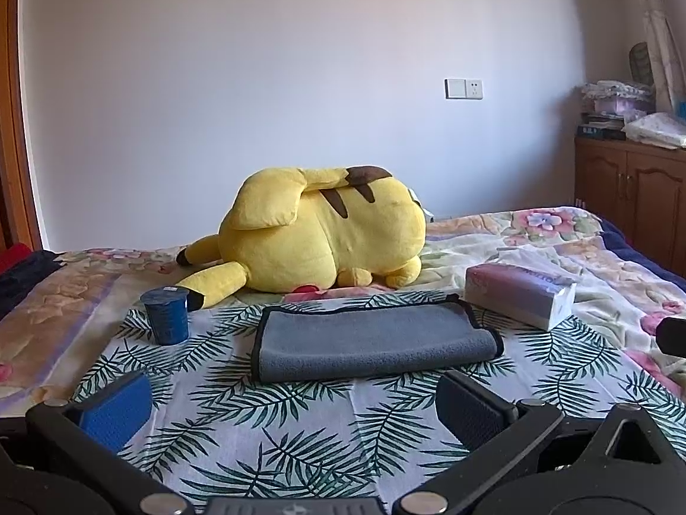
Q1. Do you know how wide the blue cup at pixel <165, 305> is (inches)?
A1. 2.2

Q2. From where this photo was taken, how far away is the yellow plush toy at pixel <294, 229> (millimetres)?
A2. 778

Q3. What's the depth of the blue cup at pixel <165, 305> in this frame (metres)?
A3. 0.573

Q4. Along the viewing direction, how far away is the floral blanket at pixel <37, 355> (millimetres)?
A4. 566

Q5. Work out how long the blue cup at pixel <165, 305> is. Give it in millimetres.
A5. 81

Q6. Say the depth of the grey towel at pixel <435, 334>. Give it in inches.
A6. 21.5

